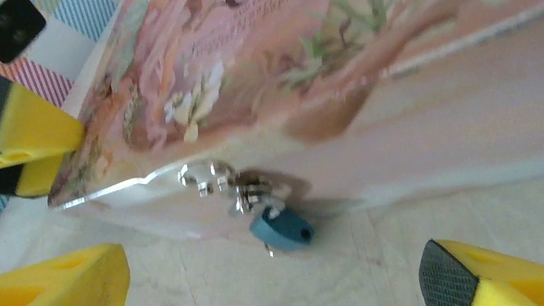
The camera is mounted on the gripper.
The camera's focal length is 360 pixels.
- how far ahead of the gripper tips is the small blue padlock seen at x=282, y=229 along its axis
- 2.1 in along the approach axis.
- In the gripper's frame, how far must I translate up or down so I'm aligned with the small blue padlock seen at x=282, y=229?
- You'd move 1.5 in down.
